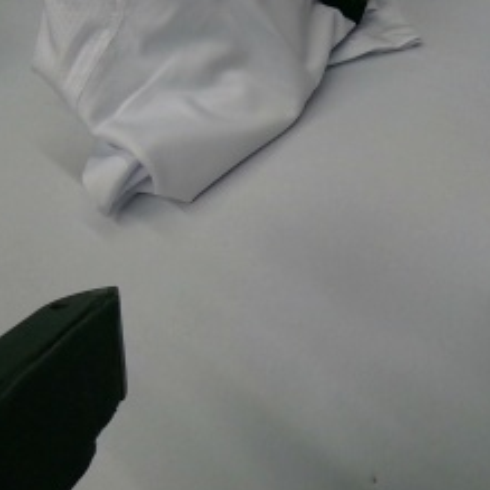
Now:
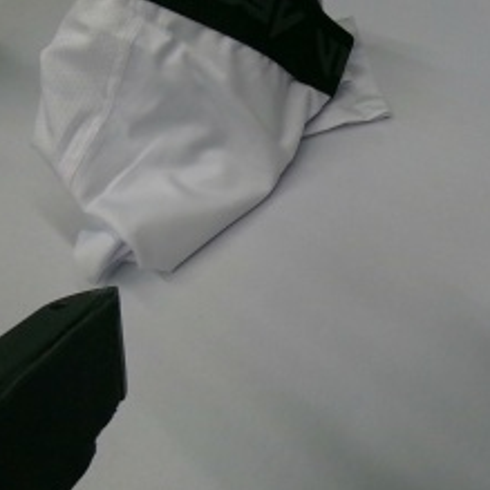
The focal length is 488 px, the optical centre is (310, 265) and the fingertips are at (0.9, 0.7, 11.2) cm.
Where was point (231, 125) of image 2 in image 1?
[253, 42]
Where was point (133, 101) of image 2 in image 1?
[145, 12]
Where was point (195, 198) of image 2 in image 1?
[216, 120]
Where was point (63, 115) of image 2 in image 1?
[68, 27]
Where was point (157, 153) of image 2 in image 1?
[173, 72]
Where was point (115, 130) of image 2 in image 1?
[126, 46]
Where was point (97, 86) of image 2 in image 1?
out of view
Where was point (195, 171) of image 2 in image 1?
[215, 93]
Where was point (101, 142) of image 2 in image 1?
[111, 58]
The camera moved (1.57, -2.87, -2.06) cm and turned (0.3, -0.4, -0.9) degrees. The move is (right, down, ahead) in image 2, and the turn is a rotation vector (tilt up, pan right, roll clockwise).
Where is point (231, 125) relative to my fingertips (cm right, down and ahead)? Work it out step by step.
Same point in image 1: (253, 42)
Lens distortion: small
Without the rotation = (253, 42) rotated by (-0.3, 0.4, 0.9) degrees = (260, 44)
Shift in y = 44 - 125 = -81 px
Pixels from centre = 44 - 265 = -221 px
Depth = (focal length * move down - pixels from centre * move ahead) / shift = (488 * (-2.87) - (-221) * (-2.06)) / (-81) = (-1400.56 - 455.26) / (-81) = -1855.82 / (-81) = 22.9 cm
Right of the camera = (x - centre x) * depth / focal length = (231 - 310) * 22.9 / 488 = -3.7 cm
Down from the camera = (y - centre y) * depth / focal length = (125 - 265) * 22.9 / 488 = -6.6 cm
Offset = (right, down, depth) - fingertips = (-3.7, -6.6, 22.9) - (0.9, 0.7, 11.2) = (-4.6, -7.3, 11.7) cm
Between the fingers? no
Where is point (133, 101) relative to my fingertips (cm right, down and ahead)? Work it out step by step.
Same point in image 1: (145, 12)
Lens distortion: small
Without the rotation = (145, 12) rotated by (-0.3, 0.4, 0.9) degrees = (153, 13)
Shift in y = 13 - 101 = -88 px
Pixels from centre = 13 - 265 = -252 px
Depth = (focal length * move down - pixels from centre * move ahead) / shift = (488 * (-2.87) - (-252) * (-2.06)) / (-88) = (-1400.56 - 519.12) / (-88) = -1919.68 / (-88) = 21.8 cm
Right of the camera = (x - centre x) * depth / focal length = (133 - 310) * 21.8 / 488 = -7.9 cm
Down from the camera = (y - centre y) * depth / focal length = (101 - 265) * 21.8 / 488 = -7.3 cm
Offset = (right, down, depth) - fingertips = (-7.9, -7.3, 21.8) - (0.9, 0.7, 11.2) = (-8.8, -8.0, 10.6) cm
Between the fingers? no
